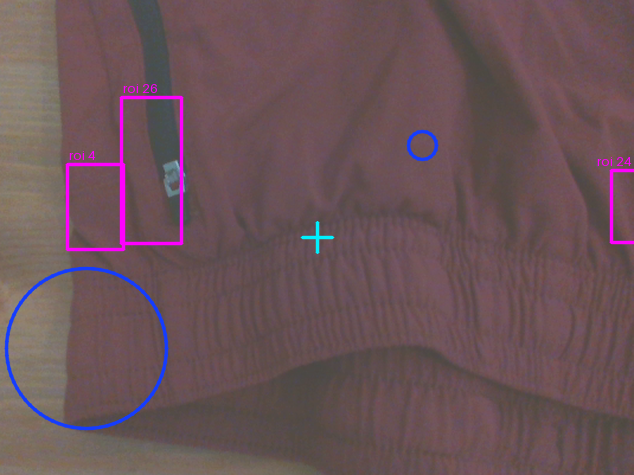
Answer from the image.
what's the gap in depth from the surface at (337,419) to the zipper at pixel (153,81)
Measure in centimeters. Depth difference is 3.7 cm.
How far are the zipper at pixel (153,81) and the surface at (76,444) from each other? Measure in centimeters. About 12.3 cm.
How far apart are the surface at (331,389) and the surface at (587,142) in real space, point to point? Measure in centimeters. approx 12.2 cm
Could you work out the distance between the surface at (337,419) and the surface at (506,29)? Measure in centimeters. Around 14.6 cm, point to point.
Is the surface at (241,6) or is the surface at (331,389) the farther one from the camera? the surface at (241,6)
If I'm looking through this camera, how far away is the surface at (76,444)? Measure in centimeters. The depth is 23.5 cm.
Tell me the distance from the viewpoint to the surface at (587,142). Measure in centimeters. 24.6 cm.
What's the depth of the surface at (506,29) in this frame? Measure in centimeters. 25.2 cm.
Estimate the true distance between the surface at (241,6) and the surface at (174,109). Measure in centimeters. Roughly 4.6 cm in a straight line.
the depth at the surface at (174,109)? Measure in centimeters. 23.8 cm, roughly.
